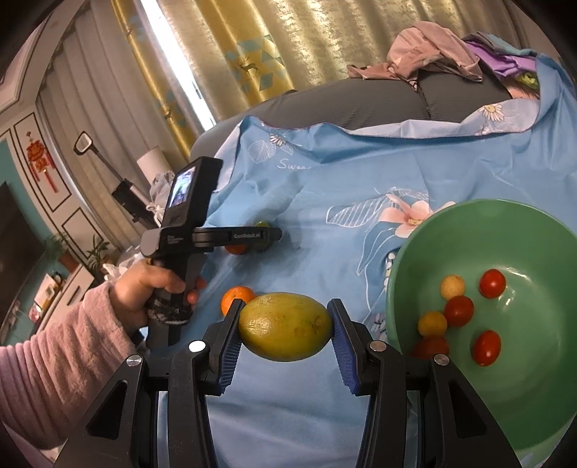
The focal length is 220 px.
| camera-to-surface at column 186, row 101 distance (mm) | 866 |
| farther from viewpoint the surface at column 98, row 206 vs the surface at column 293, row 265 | surface at column 98, row 206 |
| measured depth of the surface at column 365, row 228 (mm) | 280 |
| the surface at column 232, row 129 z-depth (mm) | 607 |
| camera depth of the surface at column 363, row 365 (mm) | 69 |
